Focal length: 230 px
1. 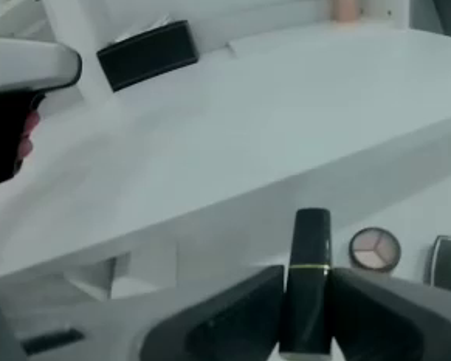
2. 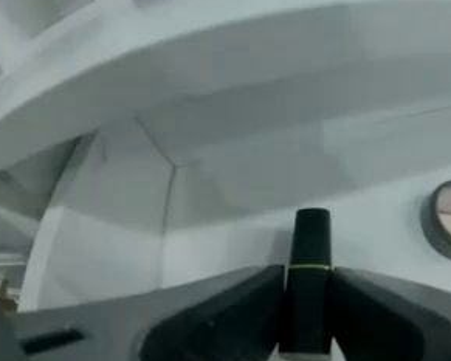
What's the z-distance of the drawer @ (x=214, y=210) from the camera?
From the viewpoint of this photo, the drawer @ (x=214, y=210) is 17.4 centimeters away.
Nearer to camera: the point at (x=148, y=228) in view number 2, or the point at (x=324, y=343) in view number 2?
Looking at the point at (x=148, y=228) in view number 2 and the point at (x=324, y=343) in view number 2, what sits nearer the lens is the point at (x=324, y=343) in view number 2.
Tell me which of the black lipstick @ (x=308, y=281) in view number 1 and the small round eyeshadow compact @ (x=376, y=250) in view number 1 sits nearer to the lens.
Between the black lipstick @ (x=308, y=281) in view number 1 and the small round eyeshadow compact @ (x=376, y=250) in view number 1, the one more in the foreground is the black lipstick.
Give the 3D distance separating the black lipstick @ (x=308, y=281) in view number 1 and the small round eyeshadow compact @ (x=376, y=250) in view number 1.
Between the black lipstick @ (x=308, y=281) in view number 1 and the small round eyeshadow compact @ (x=376, y=250) in view number 1, the distance is 11.9 centimeters.
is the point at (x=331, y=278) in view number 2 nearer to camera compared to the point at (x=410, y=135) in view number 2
Yes
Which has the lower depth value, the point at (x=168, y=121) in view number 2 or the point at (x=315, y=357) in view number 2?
Between the point at (x=168, y=121) in view number 2 and the point at (x=315, y=357) in view number 2, the one closer to the camera is the point at (x=315, y=357) in view number 2.
